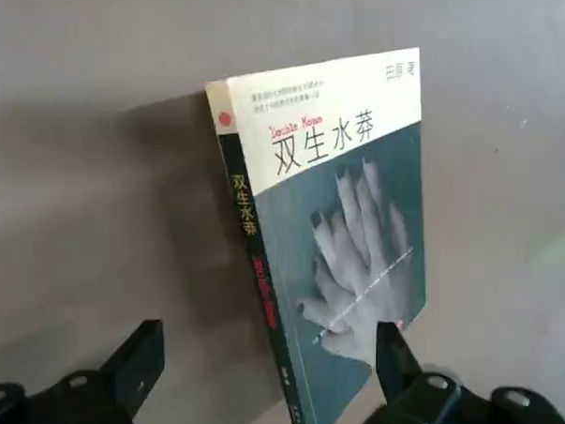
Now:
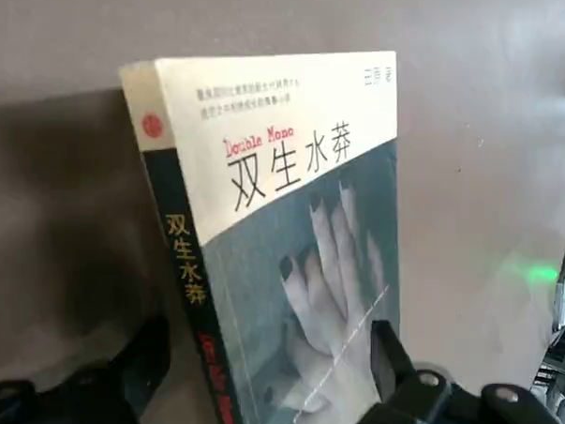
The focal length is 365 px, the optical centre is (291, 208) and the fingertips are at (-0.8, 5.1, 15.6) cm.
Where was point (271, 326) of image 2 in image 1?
[303, 259]
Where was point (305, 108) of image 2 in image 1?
[332, 100]
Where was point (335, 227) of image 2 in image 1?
[359, 193]
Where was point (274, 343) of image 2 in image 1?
[305, 272]
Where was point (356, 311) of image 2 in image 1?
[378, 264]
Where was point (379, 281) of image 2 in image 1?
[403, 243]
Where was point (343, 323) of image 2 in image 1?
[366, 270]
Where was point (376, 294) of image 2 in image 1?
[399, 253]
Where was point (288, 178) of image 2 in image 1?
[317, 153]
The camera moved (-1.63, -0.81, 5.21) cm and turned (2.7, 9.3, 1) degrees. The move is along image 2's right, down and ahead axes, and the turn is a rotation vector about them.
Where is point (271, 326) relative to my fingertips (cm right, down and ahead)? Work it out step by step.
Match in image 1: (303, 259)
Lens distortion: small
With the camera's turn undone = (303, 259) rotated by (-2.7, -9.3, -1) degrees = (244, 277)
Parallax in y = 277 - 326 = -49 px
Pixels from centre = 277 - 208 = 69 px
Depth = (focal length * move down - pixels from centre * move ahead) / parallax = (365 * (-0.81) - 69 * 5.21) / (-49) = (-295.65 - 359.49) / (-49) = -655.14 / (-49) = 13.4 cm
Right of the camera = (x - centre x) * depth / focal length = (271 - 291) * 13.4 / 365 = -0.7 cm
Down from the camera = (y - centre y) * depth / focal length = (326 - 208) * 13.4 / 365 = 4.3 cm
Offset = (right, down, depth) - fingertips = (-0.7, 4.3, 13.4) - (-0.8, 5.1, 15.6) = (0.1, -0.8, -2.2) cm
Between the fingers? yes
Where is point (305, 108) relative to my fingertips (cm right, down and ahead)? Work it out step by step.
Match in image 1: (332, 100)
Lens distortion: small
With the camera's turn undone = (332, 100) rotated by (-2.7, -9.3, -1) degrees = (271, 119)
Parallax in x = 271 - 305 = -34 px
Pixels from centre = 271 - 291 = -20 px
Depth = (focal length * move right - pixels from centre * move ahead) / parallax = (365 * (-1.63) - (-20) * 5.21) / (-34) = (-594.95 - (-104.2)) / (-34) = -490.75 / (-34) = 14.4 cm
Right of the camera = (x - centre x) * depth / focal length = (305 - 291) * 14.4 / 365 = 0.6 cm
Down from the camera = (y - centre y) * depth / focal length = (108 - 208) * 14.4 / 365 = -3.9 cm
Offset = (right, down, depth) - fingertips = (0.6, -3.9, 14.4) - (-0.8, 5.1, 15.6) = (1.4, -9.0, -1.2) cm
Between the fingers? no
